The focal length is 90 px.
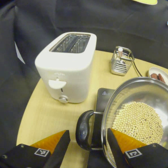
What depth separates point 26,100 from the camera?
0.578 metres

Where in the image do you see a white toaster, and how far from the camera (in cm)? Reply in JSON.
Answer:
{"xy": [66, 67], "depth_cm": 16.0}

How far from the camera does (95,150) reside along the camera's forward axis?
155 mm

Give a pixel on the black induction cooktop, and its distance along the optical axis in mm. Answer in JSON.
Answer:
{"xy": [103, 96], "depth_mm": 256}

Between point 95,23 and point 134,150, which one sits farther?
point 95,23

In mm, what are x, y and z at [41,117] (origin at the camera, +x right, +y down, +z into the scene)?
(-133, 117, 243)

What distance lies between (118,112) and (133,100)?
0.065 m

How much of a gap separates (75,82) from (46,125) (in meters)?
0.175

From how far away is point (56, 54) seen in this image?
180 millimetres

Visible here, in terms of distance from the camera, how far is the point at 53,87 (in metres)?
0.176

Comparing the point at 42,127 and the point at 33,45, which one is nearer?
the point at 42,127

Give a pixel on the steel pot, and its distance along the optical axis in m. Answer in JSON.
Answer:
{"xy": [144, 92], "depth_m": 0.225}

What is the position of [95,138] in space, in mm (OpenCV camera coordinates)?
(25, 146, 179)

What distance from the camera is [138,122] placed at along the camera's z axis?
18.9 cm

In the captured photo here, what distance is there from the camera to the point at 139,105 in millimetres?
226

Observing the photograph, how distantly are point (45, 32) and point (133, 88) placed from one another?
572 mm

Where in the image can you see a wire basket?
(121,59)

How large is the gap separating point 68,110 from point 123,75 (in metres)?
0.289

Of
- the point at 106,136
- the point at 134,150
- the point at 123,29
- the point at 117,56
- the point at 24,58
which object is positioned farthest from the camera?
the point at 24,58

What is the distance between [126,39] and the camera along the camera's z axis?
43.5 centimetres

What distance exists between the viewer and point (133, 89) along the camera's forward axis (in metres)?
0.218
